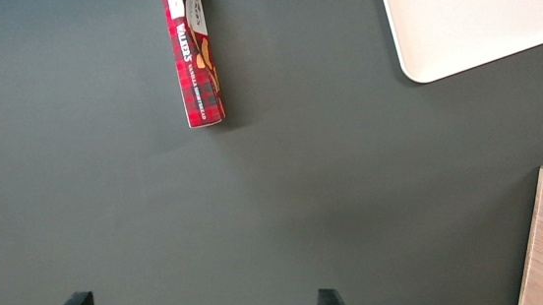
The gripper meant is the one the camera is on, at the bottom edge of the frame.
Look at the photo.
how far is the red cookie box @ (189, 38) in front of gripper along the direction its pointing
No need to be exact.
13 inches

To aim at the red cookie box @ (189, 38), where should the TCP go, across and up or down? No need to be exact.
left 1 inch, then up 6 inches

